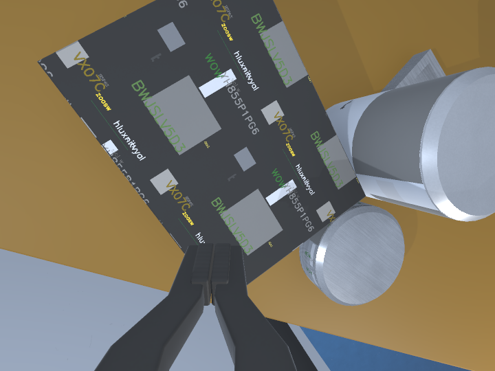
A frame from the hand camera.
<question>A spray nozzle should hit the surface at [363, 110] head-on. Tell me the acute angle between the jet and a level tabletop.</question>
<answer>approximately 0°</answer>
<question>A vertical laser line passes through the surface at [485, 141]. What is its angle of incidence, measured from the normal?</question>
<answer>approximately 0°</answer>
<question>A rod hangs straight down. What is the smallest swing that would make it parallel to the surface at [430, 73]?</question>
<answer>approximately 2°</answer>
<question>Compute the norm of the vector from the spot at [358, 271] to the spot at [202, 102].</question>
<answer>approximately 17.4cm</answer>
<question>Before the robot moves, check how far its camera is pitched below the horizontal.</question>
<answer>approximately 72°</answer>
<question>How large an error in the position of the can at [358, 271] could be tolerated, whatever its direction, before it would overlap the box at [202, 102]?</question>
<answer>approximately 2.0cm</answer>
